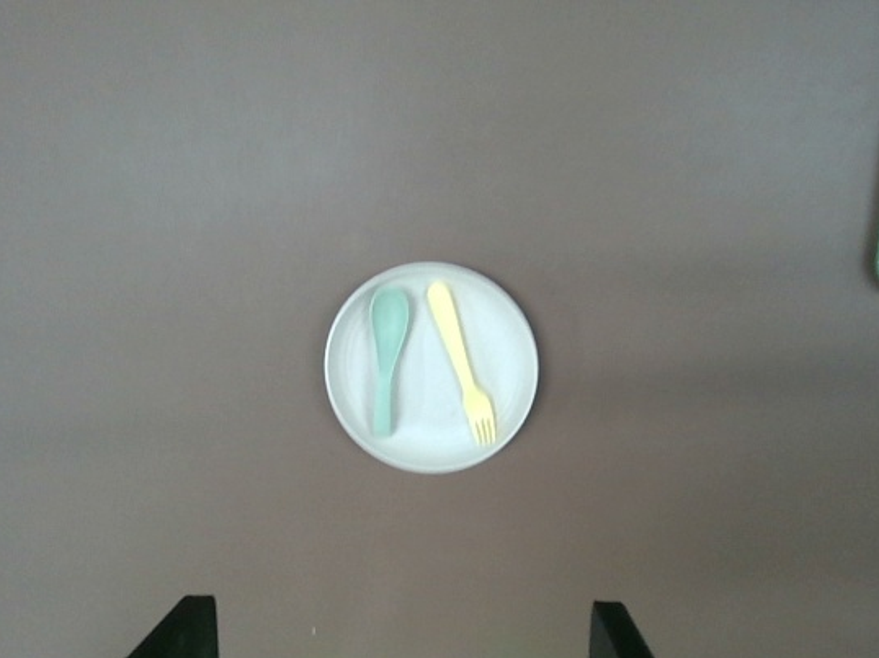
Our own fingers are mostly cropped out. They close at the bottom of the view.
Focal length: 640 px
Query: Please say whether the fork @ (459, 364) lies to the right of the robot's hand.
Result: yep
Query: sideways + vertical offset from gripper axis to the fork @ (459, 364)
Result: right: 0.9 in / up: 2.2 in
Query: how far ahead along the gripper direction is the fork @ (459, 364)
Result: 17.5 in
